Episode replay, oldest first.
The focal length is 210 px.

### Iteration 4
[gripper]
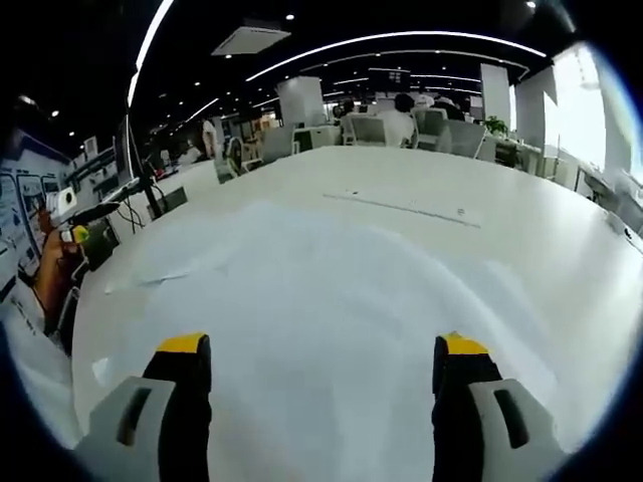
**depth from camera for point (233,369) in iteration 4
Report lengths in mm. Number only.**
135


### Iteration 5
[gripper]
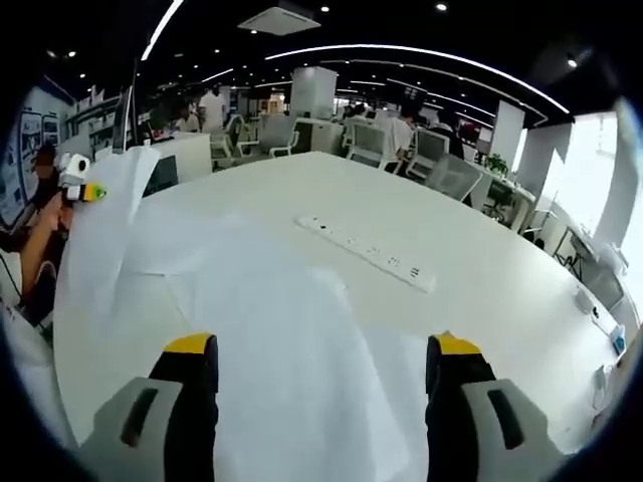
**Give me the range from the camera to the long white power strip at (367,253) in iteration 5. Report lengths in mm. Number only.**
371

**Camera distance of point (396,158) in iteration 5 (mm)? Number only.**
2054


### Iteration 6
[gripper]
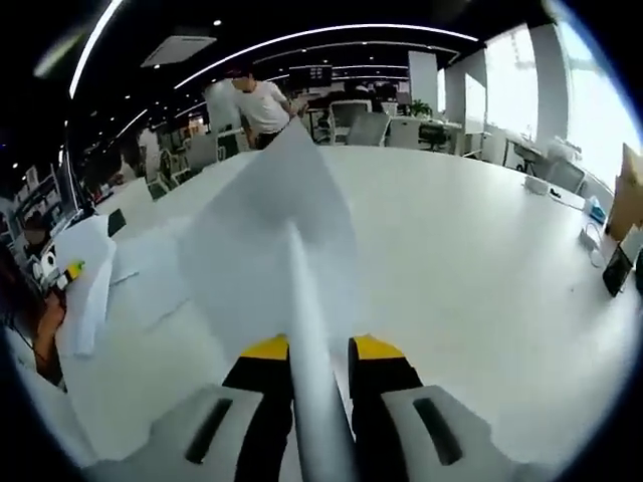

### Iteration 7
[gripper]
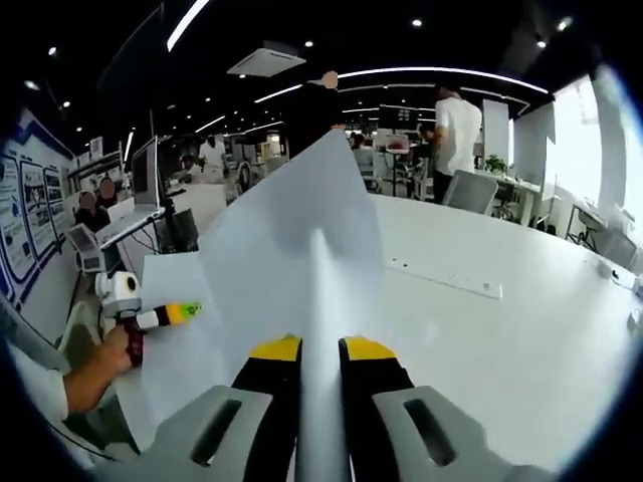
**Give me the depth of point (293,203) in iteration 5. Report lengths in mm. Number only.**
505

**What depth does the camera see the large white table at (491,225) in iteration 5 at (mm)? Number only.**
574

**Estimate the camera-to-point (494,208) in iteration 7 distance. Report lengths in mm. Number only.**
2850

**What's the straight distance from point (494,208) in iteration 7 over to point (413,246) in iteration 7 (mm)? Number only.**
3760

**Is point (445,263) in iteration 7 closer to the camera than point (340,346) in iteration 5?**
no

